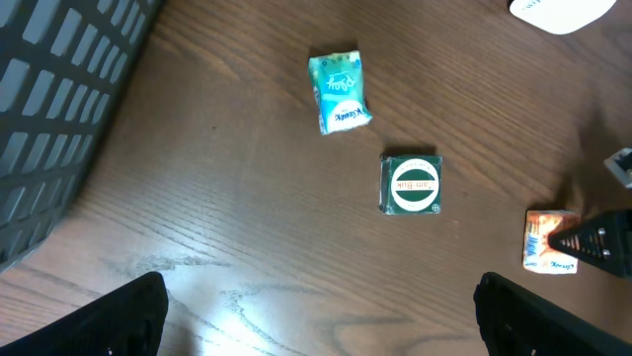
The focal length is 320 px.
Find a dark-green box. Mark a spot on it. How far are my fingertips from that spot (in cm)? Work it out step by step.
Where the fingertips would meet: at (315, 292), depth ≈ 9.5 cm
Dark-green box: at (411, 172), depth ≈ 34.1 cm
Ahead = object depth - fingertip depth = 34.1 - 9.5 = 24.6 cm
Right of the fingertips ≈ 9.9 cm
Down from the fingertips ≈ -4.0 cm
Distance = sqrt(ahead^2 + right^2 + down^2) = sqrt(24.6^2 + 9.9^2 + (-4.0)^2) = 26.8 cm
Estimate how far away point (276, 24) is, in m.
0.331
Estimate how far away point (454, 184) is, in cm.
37.9
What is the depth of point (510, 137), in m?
0.389
